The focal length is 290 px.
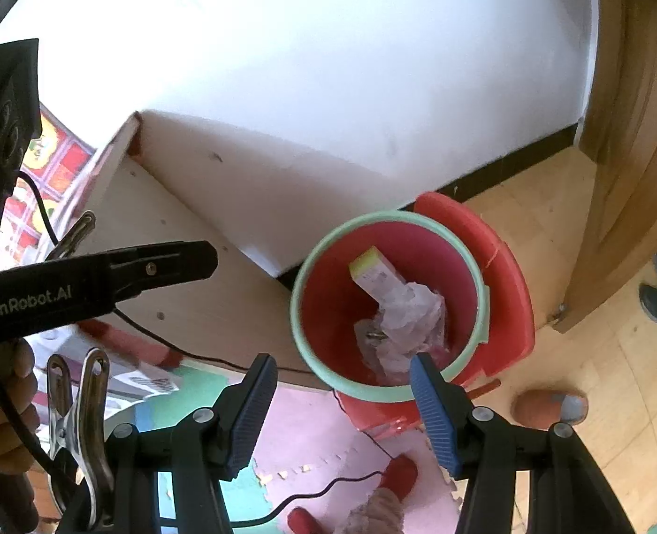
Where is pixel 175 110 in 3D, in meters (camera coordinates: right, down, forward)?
(-0.269, -0.275, 0.398)

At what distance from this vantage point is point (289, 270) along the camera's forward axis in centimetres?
87.0

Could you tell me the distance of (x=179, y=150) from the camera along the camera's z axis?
18.22 inches

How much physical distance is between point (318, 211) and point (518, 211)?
635 mm

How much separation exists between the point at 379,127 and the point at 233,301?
47.6 centimetres

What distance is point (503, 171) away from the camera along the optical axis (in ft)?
2.64

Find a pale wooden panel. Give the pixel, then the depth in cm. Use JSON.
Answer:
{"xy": [194, 288], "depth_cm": 43.5}

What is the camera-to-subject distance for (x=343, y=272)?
43.5cm

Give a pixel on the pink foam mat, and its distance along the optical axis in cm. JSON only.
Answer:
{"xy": [307, 434], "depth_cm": 72.5}

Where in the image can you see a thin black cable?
(326, 490)

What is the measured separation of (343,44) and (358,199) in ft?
1.33

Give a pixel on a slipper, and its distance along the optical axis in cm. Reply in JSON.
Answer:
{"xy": [549, 406], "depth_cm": 46.3}

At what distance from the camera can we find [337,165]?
0.63 metres

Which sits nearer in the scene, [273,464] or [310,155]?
[310,155]

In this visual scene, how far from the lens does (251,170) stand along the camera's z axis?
564 millimetres

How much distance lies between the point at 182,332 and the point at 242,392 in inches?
12.38

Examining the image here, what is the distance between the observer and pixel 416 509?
1.697 ft

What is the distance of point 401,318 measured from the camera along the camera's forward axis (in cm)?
39.7

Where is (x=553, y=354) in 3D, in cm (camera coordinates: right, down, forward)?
(58.4, 21.9, 55.9)

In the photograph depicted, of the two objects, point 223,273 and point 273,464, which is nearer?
point 223,273

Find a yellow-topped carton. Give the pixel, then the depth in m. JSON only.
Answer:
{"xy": [373, 270], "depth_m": 0.403}
